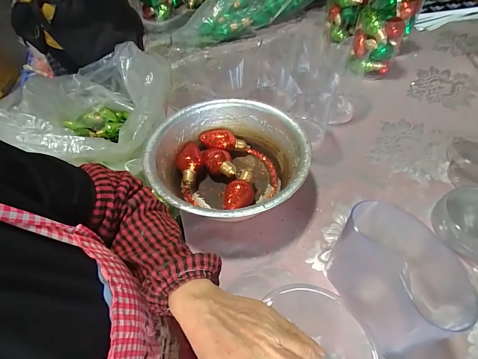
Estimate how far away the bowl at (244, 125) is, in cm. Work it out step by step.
Edge pixels: (142, 159), (311, 159)
Real span ≈ 31.6 cm
Apparent span = 311 - 142 = 169 px
Focal length ≈ 280 px
Depth = focal length * real span / apparent span = 280 * 31.6 / 169 = 52.4 cm
